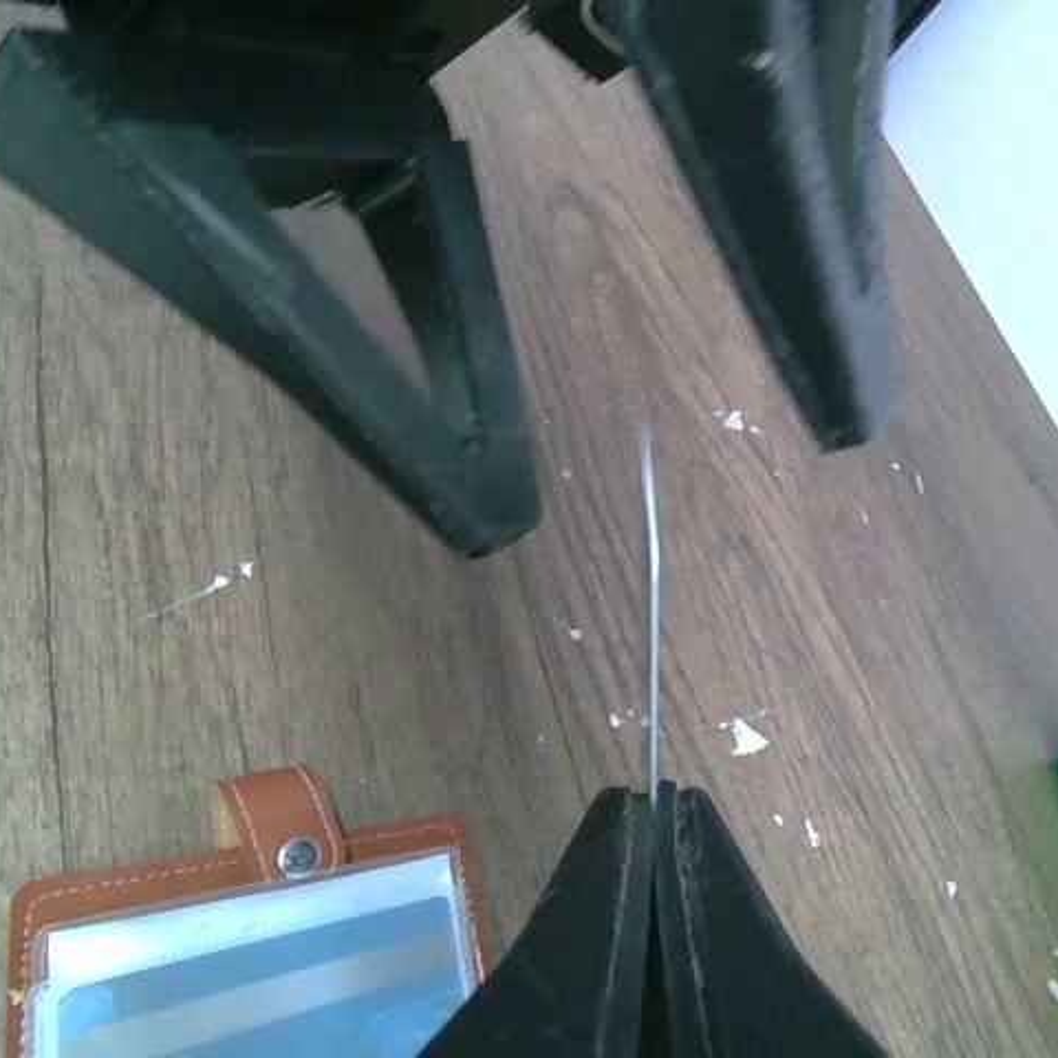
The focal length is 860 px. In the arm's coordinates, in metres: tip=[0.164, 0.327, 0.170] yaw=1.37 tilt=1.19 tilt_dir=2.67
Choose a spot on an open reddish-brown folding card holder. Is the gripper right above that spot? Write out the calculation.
Open reddish-brown folding card holder: at (245, 951)
Where the gripper would land: (288, 1017)
Error right in the picture ≈ -0.014 m
Error up in the picture ≈ 0.012 m
Picture right, in the arm's axes = (cos(yaw), sin(yaw)) = (cos(1.37), sin(1.37)) = (0.199, 0.980)
Picture up, in the arm's axes = (-sin(yaw), cos(yaw)) = (-0.980, 0.199)
Move = error right × picture right + error up × picture up = -0.014 × (0.199, 0.980) + 0.012 × (-0.980, 0.199) = (-0.015, -0.011) m
Goal = tip + move = (0.164, 0.327) + (-0.015, -0.011) = (0.149, 0.316) m
Distance to move = √((-0.015)² + (-0.011)²) = 0.019 m
Lined up (within 0.02 m)? 0.019 < 0.02, so yes
